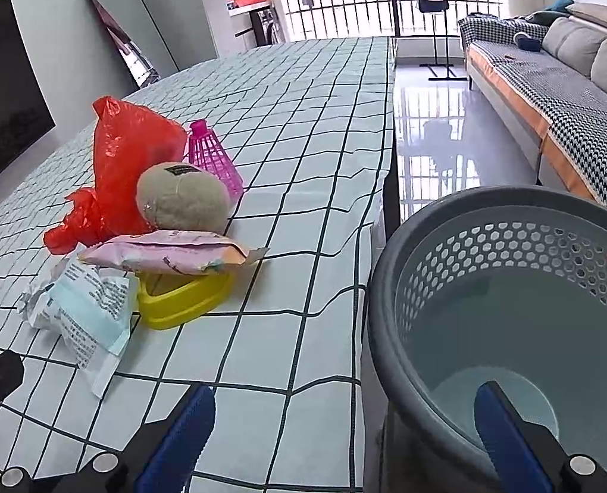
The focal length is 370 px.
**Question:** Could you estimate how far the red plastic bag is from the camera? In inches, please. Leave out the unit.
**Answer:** 10.0

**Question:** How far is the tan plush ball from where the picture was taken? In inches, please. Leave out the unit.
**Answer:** 9.1

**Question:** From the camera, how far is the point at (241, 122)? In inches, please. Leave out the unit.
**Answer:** 18.5

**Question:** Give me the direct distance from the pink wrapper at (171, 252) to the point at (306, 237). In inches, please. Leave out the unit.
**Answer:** 3.5

